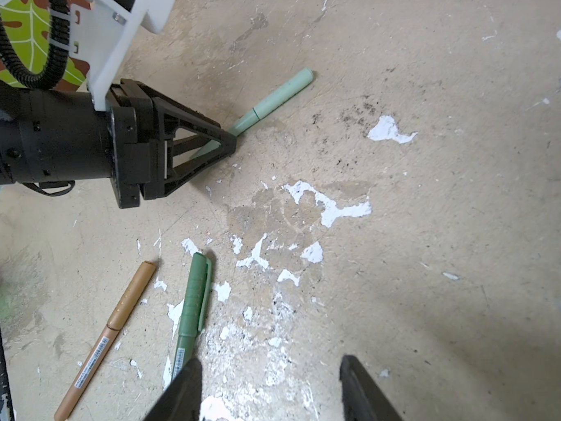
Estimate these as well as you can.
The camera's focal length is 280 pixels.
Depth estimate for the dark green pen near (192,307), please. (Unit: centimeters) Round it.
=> 20
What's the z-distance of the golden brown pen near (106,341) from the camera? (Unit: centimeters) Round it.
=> 22
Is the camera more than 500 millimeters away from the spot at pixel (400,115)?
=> No
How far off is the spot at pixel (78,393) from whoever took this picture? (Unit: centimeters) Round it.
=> 22
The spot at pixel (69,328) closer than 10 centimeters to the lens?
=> No
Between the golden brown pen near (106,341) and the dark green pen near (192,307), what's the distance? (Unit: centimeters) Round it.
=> 9
